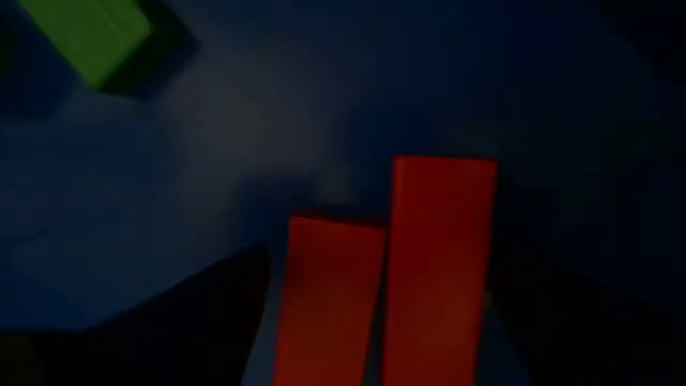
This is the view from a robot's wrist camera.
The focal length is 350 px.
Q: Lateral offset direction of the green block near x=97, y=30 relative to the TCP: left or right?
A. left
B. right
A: A.
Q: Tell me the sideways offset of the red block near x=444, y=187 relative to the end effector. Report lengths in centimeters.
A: 1.8 cm to the right.
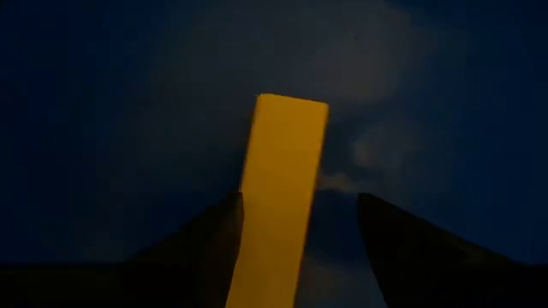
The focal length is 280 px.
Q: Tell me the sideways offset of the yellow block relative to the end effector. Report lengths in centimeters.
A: 0.5 cm to the left.
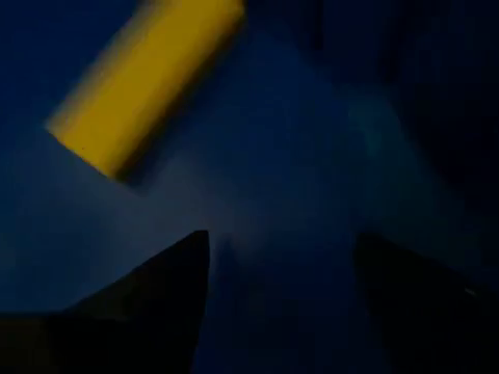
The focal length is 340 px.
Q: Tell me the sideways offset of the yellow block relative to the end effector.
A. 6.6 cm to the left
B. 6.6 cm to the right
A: A.
